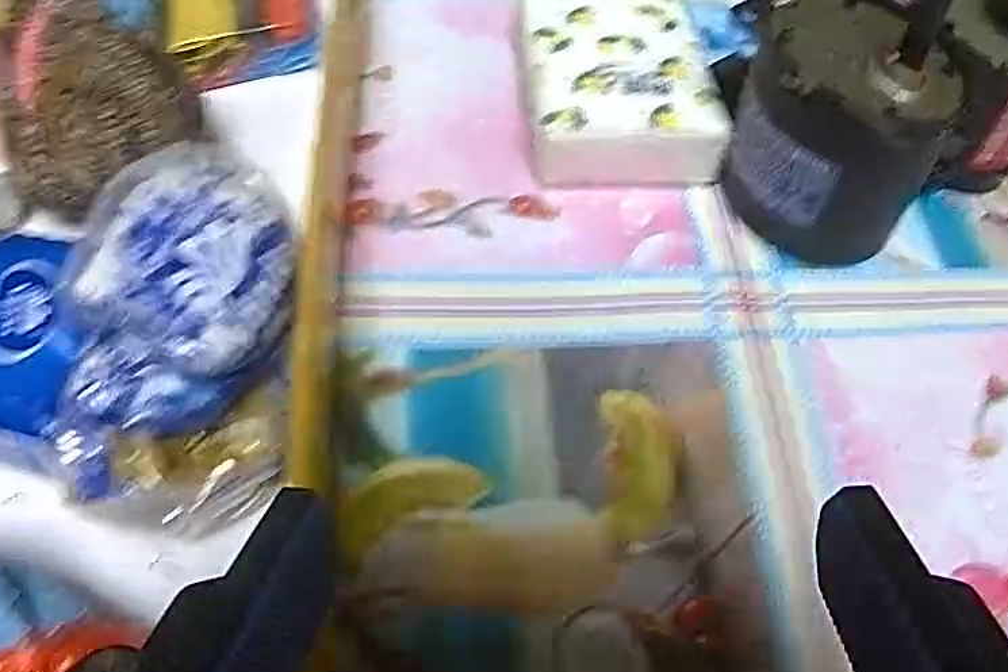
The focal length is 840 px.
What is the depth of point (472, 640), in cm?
15.8
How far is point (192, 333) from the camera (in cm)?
14.8
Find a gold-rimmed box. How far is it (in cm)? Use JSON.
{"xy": [332, 99], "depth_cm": 20.2}
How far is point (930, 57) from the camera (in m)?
0.20
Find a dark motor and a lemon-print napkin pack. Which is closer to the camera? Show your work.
Dark motor: pixel (821, 126), depth ≈ 19.5 cm
Lemon-print napkin pack: pixel (619, 77), depth ≈ 22.9 cm
Comparison: 19.5 < 22.9
Answer: dark motor
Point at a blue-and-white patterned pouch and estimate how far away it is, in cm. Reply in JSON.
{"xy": [186, 258], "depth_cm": 15.7}
